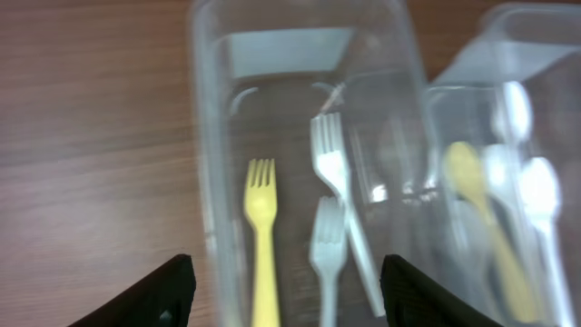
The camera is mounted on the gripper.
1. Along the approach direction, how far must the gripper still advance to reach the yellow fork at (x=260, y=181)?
roughly 14.4 cm
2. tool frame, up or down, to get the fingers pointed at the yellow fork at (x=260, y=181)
down
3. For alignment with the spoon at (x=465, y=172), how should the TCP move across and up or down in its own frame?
right: 15.5 cm / down: 4.8 cm
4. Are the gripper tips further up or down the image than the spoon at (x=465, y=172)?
down
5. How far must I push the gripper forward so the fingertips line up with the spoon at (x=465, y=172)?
roughly 16.0 cm
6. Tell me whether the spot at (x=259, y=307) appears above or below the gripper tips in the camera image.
below
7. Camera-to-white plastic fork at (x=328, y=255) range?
roughly 24.3 cm
